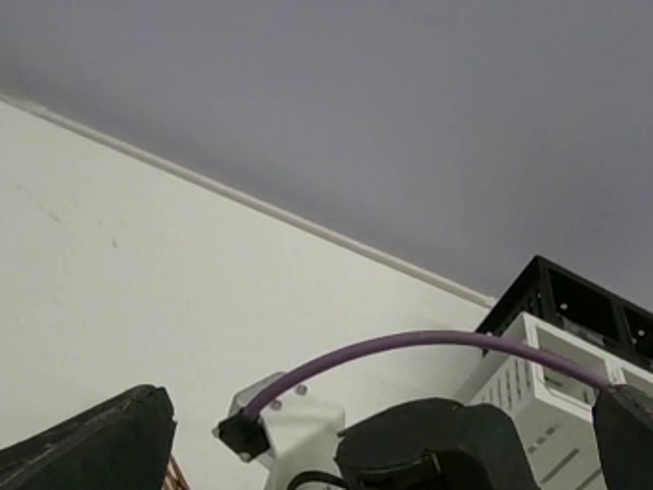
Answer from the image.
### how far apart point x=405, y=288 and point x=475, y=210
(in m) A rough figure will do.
0.12

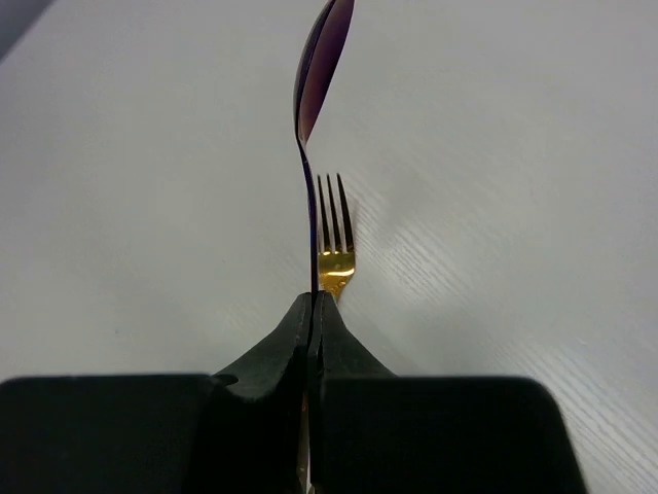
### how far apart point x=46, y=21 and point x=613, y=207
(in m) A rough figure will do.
0.44

